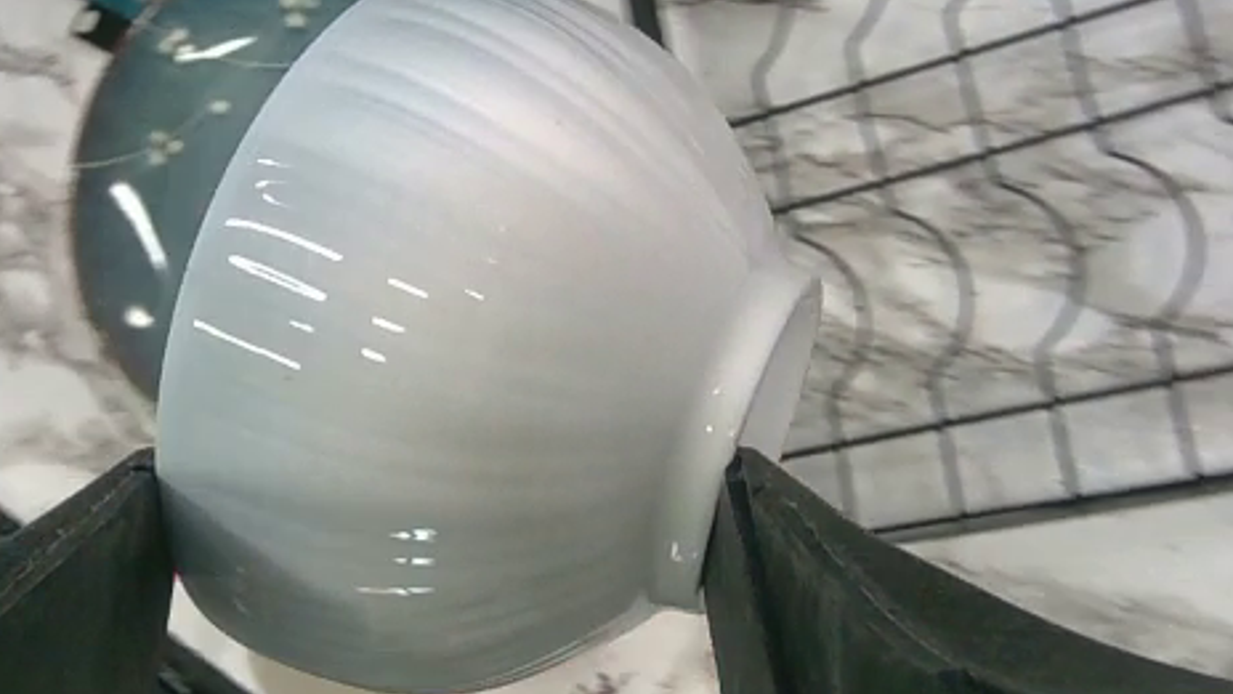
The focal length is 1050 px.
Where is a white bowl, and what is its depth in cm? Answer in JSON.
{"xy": [495, 307], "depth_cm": 11.7}
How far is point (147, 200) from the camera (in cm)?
48.7
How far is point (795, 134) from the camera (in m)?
0.414
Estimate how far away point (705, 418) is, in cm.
12.7
